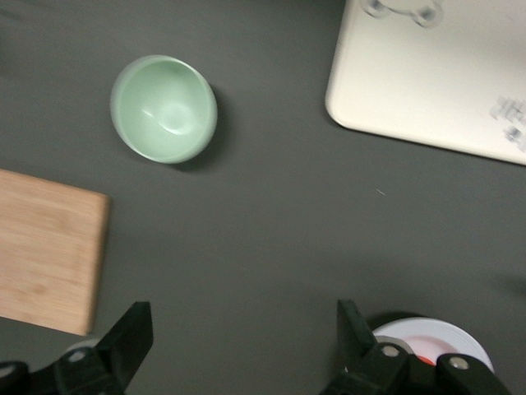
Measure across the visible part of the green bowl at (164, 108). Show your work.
Real size ≈ 13.6 cm
Edges: (140, 155), (186, 63)
Apparent size = sqrt((186 - 140)^2 + (155 - 63)^2) = 103 px
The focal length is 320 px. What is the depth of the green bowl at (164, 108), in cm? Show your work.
Depth = focal length * real size / apparent size = 320 * 13.6 / 103 = 42.3 cm
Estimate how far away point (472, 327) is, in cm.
49.6
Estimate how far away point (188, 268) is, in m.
0.508
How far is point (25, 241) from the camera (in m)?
0.501
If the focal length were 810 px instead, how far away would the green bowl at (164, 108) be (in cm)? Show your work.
Depth = focal length * real size / apparent size = 810 * 13.6 / 103 = 107.0 cm
